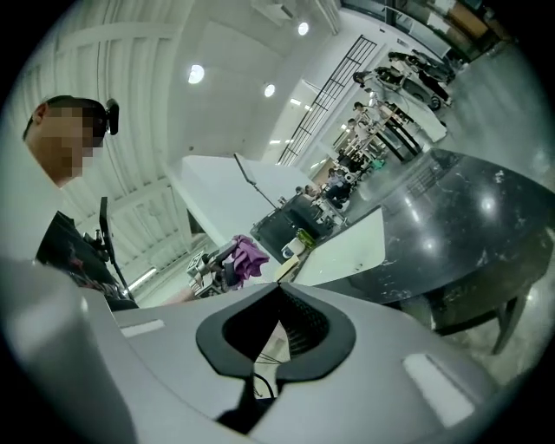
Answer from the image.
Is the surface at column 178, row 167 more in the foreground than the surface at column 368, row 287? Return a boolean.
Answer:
false
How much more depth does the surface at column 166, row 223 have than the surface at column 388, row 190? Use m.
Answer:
0.58 m
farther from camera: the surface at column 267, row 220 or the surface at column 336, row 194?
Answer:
the surface at column 336, row 194
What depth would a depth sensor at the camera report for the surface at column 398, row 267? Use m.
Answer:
0.17 m
